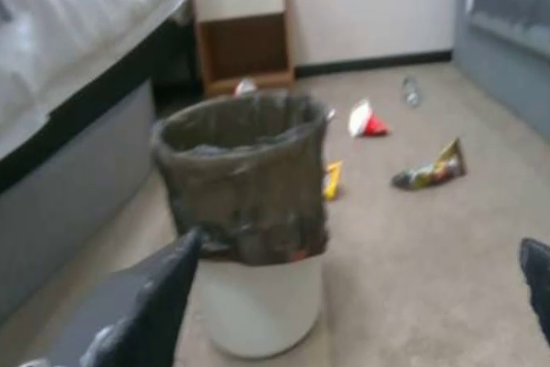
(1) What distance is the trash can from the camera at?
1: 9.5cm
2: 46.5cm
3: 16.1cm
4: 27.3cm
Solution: 2: 46.5cm
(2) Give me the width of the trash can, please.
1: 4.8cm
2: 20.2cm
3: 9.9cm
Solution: 2: 20.2cm
